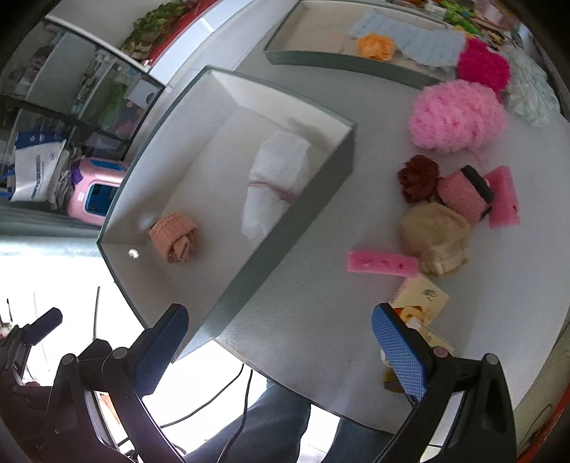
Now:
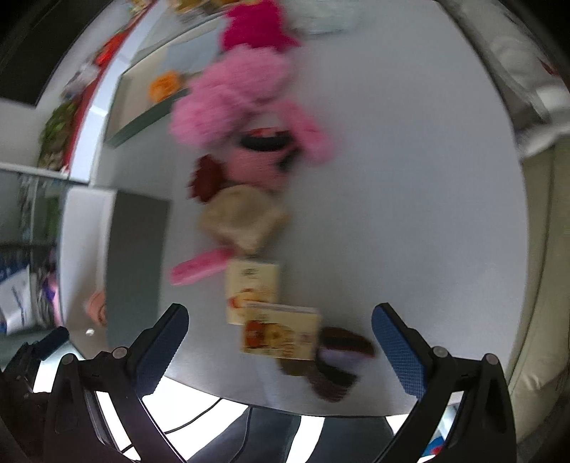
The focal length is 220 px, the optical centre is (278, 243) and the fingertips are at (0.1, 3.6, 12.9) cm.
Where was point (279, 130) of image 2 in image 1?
[487, 182]
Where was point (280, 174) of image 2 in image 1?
[475, 220]
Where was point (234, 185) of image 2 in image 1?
[443, 204]
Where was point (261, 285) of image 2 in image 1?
[429, 307]
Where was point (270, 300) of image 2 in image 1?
[427, 323]
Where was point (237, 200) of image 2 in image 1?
[455, 227]
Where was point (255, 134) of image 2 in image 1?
[479, 175]
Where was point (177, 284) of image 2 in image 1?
[353, 270]
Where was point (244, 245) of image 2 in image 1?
[439, 269]
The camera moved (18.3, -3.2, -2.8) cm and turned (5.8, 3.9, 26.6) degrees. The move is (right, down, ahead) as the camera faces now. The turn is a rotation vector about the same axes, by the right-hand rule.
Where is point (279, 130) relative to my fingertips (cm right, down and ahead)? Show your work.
Match in image 1: (487, 182)
Lens distortion: too large to triangulate
Depth ≈ 21.7 cm
Right of the camera ≈ 0.1 cm
Down from the camera ≈ -12.4 cm
Offset = (right, down, depth) − fingertips = (0.1, -12.4, 21.7) − (0.1, 3.6, 12.9) = (0.0, -16.0, 8.8) cm
Between the fingers? no
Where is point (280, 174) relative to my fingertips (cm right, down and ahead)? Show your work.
Match in image 1: (475, 220)
Lens distortion: too large to triangulate
Depth ≈ 22.7 cm
Right of the camera ≈ 0.2 cm
Down from the camera ≈ -7.4 cm
Offset = (right, down, depth) − fingertips = (0.2, -7.4, 22.7) − (0.1, 3.6, 12.9) = (0.1, -11.0, 9.8) cm
Between the fingers? no
